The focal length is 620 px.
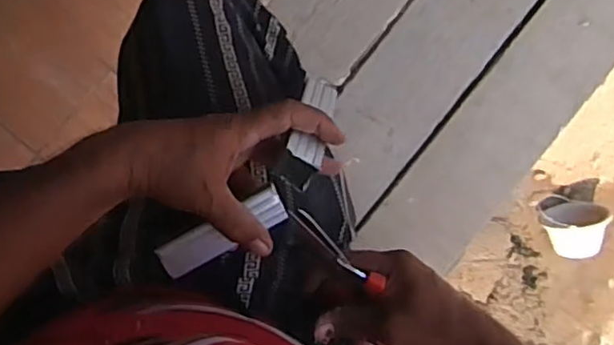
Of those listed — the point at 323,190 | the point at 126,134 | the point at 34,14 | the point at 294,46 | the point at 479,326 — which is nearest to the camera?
the point at 126,134

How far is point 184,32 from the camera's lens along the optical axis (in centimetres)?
59.0

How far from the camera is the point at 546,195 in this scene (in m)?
2.632

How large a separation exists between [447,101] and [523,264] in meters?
2.025

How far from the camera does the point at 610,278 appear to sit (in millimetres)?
2688

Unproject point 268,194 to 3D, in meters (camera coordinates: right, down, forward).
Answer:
(-0.030, 0.017, 0.478)

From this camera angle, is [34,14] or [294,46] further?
[34,14]

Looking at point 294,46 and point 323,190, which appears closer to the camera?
point 323,190

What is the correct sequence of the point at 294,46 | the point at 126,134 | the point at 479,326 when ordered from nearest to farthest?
the point at 126,134
the point at 479,326
the point at 294,46

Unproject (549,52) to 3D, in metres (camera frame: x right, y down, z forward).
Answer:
(0.267, -0.132, 0.757)

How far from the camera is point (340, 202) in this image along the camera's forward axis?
0.588 meters

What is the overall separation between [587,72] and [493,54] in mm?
104

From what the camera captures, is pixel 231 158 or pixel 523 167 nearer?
pixel 231 158

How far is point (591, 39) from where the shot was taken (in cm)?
75.8

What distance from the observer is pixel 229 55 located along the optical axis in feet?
1.931

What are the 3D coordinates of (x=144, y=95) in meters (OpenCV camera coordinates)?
(-0.154, -0.073, 0.580)

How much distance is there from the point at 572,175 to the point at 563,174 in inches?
1.45

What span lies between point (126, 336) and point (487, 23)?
0.542 meters

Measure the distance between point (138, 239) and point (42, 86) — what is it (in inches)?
69.57

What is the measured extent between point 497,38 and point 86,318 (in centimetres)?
54.9

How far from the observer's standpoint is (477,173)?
729mm

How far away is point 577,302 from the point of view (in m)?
2.646

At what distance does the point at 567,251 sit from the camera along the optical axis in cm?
259.3
